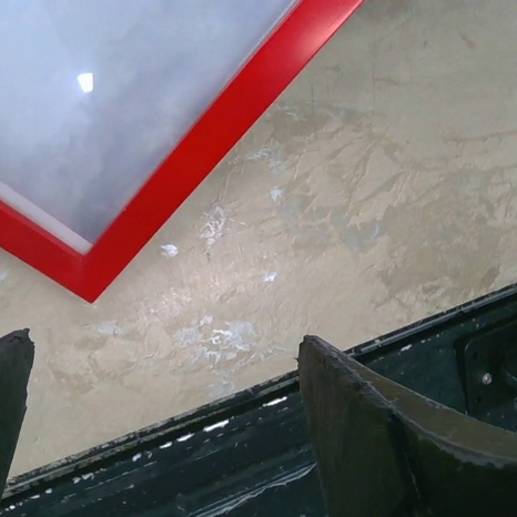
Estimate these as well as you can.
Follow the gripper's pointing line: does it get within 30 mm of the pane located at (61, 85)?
No
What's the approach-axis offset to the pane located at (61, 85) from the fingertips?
15.9 cm
